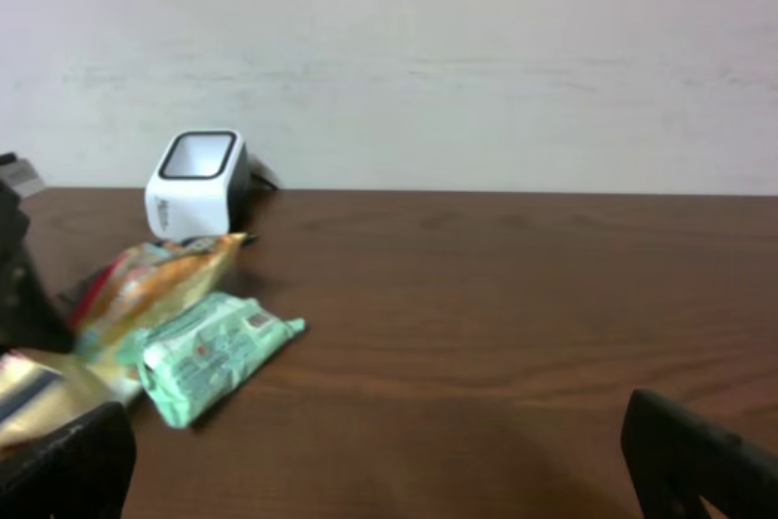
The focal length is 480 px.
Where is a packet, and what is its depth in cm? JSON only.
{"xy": [195, 356], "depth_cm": 30.6}
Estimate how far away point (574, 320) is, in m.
0.379
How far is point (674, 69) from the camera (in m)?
0.513
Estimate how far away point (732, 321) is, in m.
0.372
